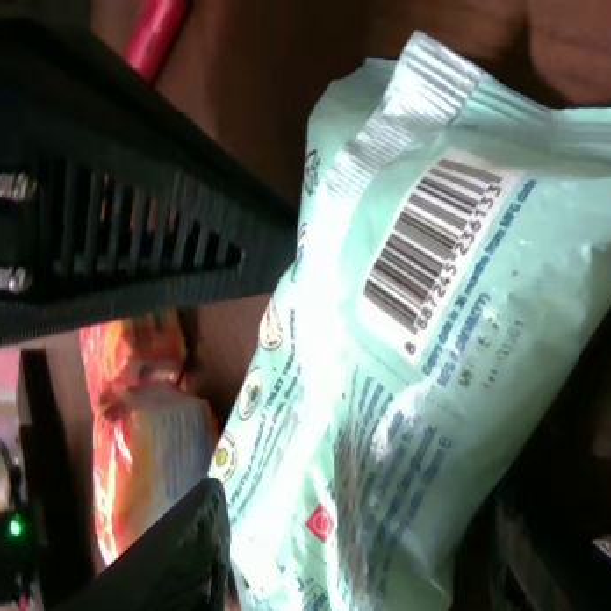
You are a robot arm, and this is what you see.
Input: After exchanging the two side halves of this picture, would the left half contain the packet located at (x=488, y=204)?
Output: yes
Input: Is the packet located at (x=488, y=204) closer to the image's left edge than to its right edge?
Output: no
